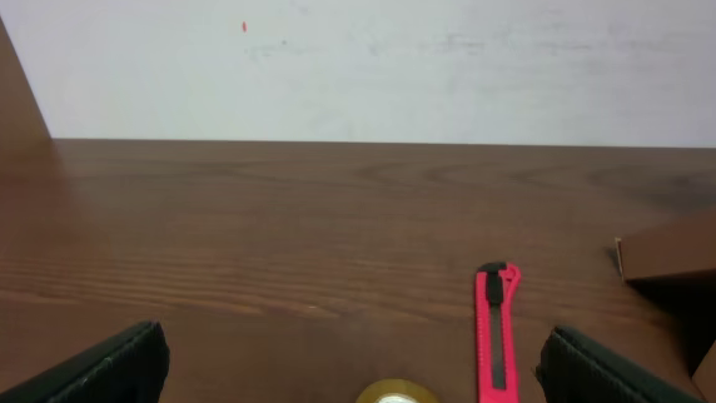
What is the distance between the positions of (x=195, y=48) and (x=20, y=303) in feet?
1.190

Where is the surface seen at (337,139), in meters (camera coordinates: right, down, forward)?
(-0.031, -0.091, 0.600)

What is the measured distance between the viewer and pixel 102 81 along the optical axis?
0.577 m

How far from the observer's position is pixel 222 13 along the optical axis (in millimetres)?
512

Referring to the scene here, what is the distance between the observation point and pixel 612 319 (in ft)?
1.040

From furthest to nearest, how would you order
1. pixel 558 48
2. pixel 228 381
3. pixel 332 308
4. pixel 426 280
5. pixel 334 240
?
pixel 558 48 > pixel 334 240 > pixel 426 280 > pixel 332 308 > pixel 228 381

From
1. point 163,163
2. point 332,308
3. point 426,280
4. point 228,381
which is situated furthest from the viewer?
point 163,163

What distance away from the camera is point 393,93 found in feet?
1.825

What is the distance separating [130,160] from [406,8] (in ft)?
1.421

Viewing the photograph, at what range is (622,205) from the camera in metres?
0.455

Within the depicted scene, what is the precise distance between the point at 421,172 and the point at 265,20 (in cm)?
27.7

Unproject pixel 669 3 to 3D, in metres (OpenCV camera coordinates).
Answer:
(0.365, -0.233, 0.479)

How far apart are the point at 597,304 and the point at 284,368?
0.827 ft

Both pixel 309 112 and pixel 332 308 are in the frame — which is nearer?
pixel 332 308

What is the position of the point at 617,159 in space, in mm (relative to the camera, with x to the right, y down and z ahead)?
(351, -57, 552)

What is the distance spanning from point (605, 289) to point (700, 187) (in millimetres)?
261

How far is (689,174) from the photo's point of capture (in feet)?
1.690

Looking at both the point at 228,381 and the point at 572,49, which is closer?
the point at 228,381

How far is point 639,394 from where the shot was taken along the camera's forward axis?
66 mm

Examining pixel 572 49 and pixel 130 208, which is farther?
pixel 572 49

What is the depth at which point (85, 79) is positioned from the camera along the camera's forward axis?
57.6 centimetres

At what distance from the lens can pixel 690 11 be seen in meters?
0.483

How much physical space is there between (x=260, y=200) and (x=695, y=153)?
23.37 inches
